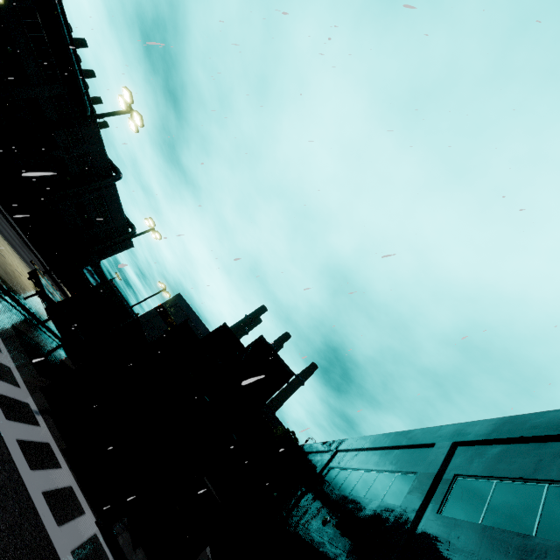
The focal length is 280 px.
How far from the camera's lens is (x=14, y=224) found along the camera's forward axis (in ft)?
128

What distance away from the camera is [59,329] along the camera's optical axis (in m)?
12.1

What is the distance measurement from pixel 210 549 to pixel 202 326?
65.0 ft

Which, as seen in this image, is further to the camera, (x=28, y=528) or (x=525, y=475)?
(x=525, y=475)

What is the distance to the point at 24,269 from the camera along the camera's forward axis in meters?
22.0

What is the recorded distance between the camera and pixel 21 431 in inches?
281

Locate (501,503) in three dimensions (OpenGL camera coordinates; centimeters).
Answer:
(605, -609, -763)

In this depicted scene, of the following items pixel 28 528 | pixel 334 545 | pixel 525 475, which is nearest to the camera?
pixel 28 528

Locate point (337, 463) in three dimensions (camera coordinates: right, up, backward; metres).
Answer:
(3.73, -11.92, -18.20)

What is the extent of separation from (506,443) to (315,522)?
10245mm

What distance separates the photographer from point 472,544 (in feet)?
23.5

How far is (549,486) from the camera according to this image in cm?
704

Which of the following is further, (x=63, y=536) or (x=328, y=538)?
(x=328, y=538)

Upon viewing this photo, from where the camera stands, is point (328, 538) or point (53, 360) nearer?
point (328, 538)

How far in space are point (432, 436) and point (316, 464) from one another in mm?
12161

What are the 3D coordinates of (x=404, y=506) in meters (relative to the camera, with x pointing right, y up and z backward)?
(4.39, -7.96, -9.86)

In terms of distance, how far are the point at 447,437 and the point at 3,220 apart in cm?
4647

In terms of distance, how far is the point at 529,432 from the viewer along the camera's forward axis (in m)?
8.37

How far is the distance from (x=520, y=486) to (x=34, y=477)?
40.4 ft

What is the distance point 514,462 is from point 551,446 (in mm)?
1076

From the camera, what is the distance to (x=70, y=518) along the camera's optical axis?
22.2 feet

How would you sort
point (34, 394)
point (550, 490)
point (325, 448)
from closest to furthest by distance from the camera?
1. point (550, 490)
2. point (34, 394)
3. point (325, 448)

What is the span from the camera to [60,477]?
759 centimetres
